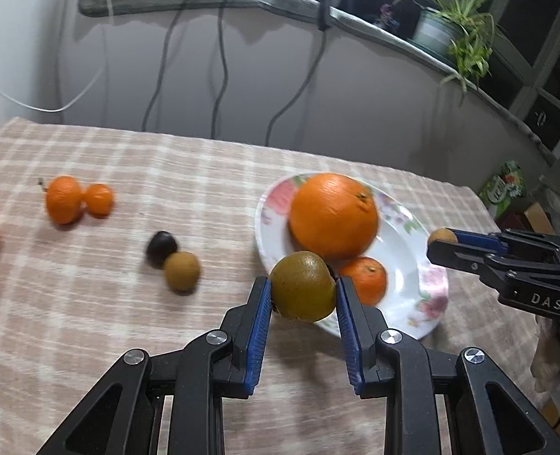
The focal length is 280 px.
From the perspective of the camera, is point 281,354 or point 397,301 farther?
point 397,301

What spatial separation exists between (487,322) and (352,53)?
465 millimetres

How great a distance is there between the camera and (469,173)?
689 millimetres

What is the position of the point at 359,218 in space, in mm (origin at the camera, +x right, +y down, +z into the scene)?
(57, -6, 195)

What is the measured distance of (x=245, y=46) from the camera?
38.1cm

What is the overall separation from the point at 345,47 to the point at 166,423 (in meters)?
0.536

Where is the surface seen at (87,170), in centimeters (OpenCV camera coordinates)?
(-18.8, -5.1, 21.9)

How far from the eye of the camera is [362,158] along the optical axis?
0.596 m

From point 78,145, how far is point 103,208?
116 mm

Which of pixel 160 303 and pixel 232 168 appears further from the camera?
pixel 232 168

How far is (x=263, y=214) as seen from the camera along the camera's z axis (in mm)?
205

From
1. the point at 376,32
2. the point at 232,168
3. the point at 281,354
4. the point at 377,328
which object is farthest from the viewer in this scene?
the point at 376,32

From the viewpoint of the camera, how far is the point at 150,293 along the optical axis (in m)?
0.170

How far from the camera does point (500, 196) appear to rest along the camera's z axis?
2.205 ft

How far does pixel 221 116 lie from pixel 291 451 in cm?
49.7

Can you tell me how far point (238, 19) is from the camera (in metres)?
0.344

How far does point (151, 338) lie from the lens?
0.489 ft

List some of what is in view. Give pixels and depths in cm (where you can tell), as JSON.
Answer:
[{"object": "potted plant", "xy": [459, 26]}, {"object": "floral plate", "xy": [405, 275], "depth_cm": 23.5}, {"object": "dark plum", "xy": [161, 248], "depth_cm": 17.7}, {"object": "brown fruit", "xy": [182, 271], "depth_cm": 16.9}, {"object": "small mandarin", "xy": [366, 277], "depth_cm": 18.6}, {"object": "greenish-brown kiwi", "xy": [304, 286], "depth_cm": 11.5}]
